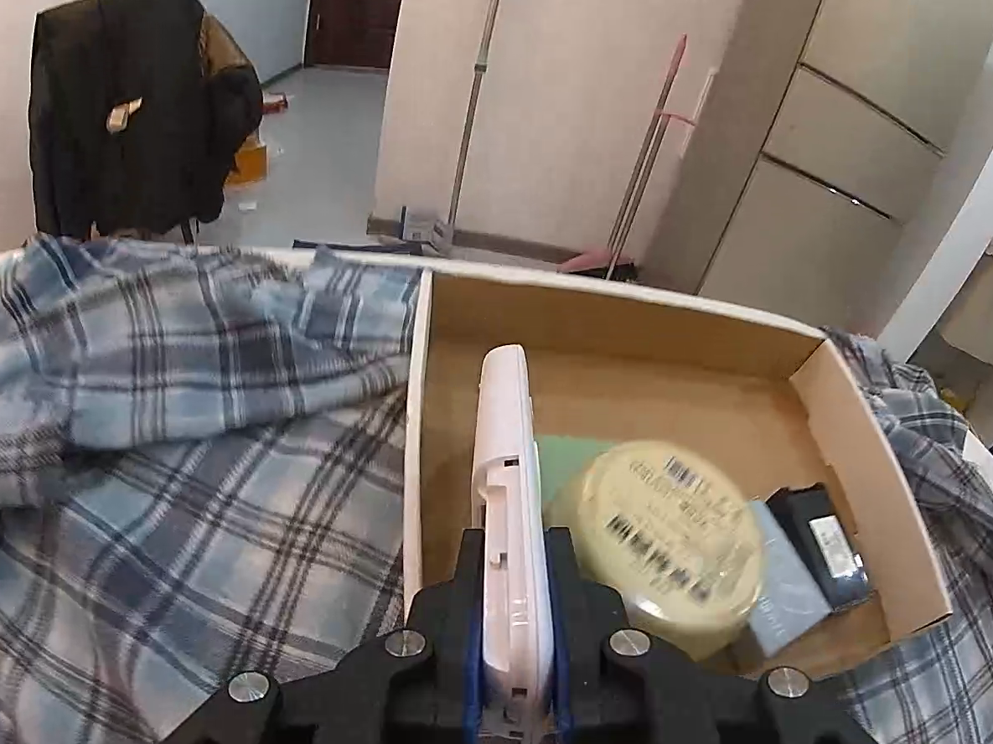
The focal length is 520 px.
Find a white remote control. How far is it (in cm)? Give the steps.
Pixel: (508, 507)
Edge pixels: (484, 547), (544, 544)
Size in pixels = √((544 − 484)² + (547 − 544)²) = 60 px
Physical size ≈ 1.2 cm
Distance = focal length × physical size ÷ size in pixels = 520 × 1.2 ÷ 60 = 10.4 cm
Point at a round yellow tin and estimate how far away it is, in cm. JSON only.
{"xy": [663, 532], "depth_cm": 13.7}
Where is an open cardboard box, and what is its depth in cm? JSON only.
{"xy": [684, 339], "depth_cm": 26.5}
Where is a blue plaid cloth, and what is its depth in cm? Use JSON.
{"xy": [139, 482], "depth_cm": 16.9}
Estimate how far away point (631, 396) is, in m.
0.256
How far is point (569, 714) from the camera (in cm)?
6.7
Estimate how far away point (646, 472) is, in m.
0.149
